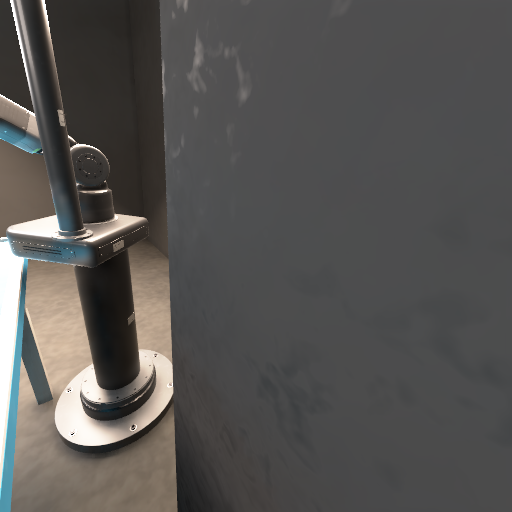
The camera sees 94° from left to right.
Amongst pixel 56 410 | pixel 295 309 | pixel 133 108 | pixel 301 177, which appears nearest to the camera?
pixel 301 177

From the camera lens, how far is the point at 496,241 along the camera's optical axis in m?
0.092

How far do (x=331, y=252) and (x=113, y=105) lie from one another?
3.073 metres

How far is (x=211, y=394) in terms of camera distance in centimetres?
33.9

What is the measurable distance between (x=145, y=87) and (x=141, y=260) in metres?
1.653

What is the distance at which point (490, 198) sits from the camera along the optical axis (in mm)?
91

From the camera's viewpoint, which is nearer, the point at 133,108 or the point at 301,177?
the point at 301,177

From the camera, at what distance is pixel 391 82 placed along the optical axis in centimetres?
10.9

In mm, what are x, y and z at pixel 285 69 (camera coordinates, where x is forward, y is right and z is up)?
(152, 19, 121)

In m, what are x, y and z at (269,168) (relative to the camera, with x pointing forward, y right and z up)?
(0.178, 0.010, 0.066)

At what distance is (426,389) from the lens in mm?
120

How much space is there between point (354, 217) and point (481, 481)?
0.137 m

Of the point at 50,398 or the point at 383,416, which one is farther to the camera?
the point at 50,398

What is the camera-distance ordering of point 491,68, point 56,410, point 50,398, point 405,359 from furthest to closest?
point 50,398 > point 56,410 > point 405,359 > point 491,68

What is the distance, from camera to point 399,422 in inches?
5.26

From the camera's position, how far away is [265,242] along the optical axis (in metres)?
0.195

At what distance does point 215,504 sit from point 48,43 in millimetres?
934

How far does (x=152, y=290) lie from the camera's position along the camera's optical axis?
1944 millimetres

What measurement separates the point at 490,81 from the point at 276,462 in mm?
318

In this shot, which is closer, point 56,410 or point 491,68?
point 491,68

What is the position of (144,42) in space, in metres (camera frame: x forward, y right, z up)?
(2.068, -0.978, 1.872)

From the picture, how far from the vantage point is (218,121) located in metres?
0.217

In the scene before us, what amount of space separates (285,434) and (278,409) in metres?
0.023
